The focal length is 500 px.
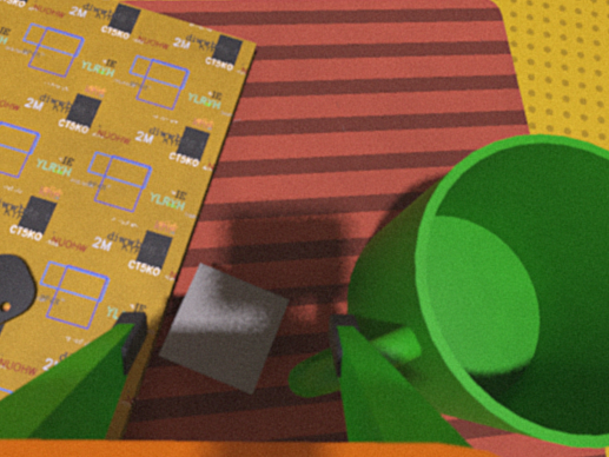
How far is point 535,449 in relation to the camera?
0.217m

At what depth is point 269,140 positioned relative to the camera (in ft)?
0.773

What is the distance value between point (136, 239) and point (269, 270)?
58mm

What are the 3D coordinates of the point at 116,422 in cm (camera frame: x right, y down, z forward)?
(-7.2, 7.3, 18.7)

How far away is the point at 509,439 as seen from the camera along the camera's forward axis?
0.217 m

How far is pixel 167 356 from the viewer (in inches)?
6.76

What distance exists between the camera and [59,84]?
21.7 cm

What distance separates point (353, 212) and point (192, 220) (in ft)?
0.242

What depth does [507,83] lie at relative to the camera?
0.262 metres

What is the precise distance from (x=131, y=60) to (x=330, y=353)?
0.157m

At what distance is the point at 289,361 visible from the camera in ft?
0.694

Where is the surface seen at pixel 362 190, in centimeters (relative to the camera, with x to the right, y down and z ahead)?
(2.7, -1.8, 23.6)

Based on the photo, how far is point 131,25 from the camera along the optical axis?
23.0cm

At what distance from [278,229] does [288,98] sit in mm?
66
